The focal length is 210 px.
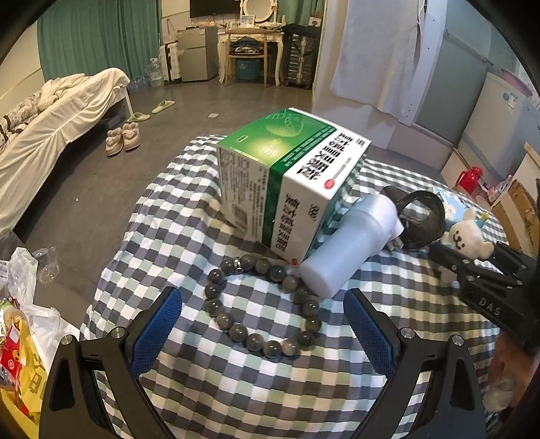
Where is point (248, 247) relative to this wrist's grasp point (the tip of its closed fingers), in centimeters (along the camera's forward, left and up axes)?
(2.9, 1.0, 2.3)

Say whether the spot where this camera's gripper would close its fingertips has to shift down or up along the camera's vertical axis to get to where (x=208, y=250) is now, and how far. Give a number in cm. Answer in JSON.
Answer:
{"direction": "up", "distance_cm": 2.1}

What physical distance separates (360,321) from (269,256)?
0.282ft

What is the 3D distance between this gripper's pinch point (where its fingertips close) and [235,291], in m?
0.022

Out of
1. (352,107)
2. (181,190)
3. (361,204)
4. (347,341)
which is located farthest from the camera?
(352,107)

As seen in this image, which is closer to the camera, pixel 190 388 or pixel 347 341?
pixel 190 388

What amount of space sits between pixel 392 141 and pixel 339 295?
5.113 feet

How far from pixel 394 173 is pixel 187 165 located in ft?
0.846

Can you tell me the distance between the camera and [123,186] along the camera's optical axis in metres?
0.926

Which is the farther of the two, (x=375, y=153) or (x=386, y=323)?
(x=375, y=153)

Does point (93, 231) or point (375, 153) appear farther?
point (375, 153)

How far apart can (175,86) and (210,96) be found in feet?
2.922

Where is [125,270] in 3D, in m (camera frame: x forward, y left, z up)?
(0.132, 0.104, -0.030)

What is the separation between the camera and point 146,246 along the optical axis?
145mm

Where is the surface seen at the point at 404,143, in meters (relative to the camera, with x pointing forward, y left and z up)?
(1.172, -1.058, 0.657)

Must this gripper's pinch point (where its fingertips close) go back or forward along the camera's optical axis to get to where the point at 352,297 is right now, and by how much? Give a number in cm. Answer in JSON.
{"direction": "back", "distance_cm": 3.3}

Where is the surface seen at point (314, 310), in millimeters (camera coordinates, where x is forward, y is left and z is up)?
(132, -36, -54)

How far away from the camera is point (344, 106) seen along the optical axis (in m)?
1.082

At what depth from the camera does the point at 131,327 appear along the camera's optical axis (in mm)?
68

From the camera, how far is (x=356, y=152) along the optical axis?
0.394 feet

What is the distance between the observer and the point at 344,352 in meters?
0.117

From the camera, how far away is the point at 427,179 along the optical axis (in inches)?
8.99

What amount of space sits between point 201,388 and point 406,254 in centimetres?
20.2

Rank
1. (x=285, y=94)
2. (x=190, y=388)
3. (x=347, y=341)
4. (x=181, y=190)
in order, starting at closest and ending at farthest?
(x=190, y=388) < (x=347, y=341) < (x=181, y=190) < (x=285, y=94)

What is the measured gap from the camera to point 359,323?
3.44 inches

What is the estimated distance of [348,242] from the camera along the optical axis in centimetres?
13.5

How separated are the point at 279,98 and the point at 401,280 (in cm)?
199.3
